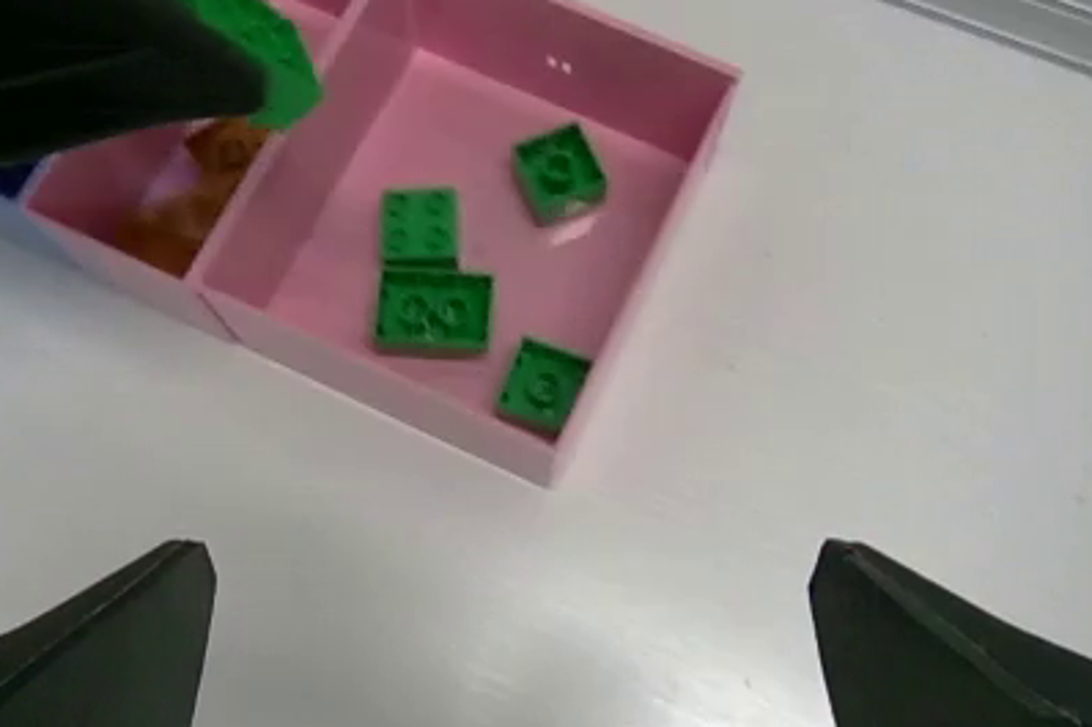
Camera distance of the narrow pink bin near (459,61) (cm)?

48.5 cm

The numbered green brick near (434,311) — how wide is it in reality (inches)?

1.8 in

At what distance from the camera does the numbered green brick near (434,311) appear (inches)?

17.4 in

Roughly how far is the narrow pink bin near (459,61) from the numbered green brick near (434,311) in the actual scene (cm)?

12.4 cm

